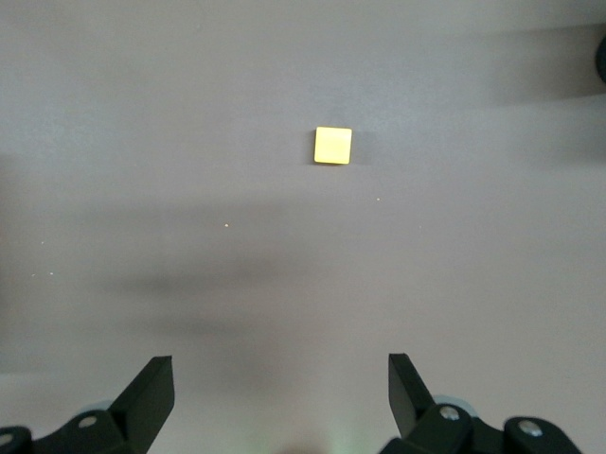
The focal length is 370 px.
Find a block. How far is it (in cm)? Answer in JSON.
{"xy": [332, 145], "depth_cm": 52.4}
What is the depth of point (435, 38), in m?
0.531
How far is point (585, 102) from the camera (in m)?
0.543
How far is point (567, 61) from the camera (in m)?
0.532
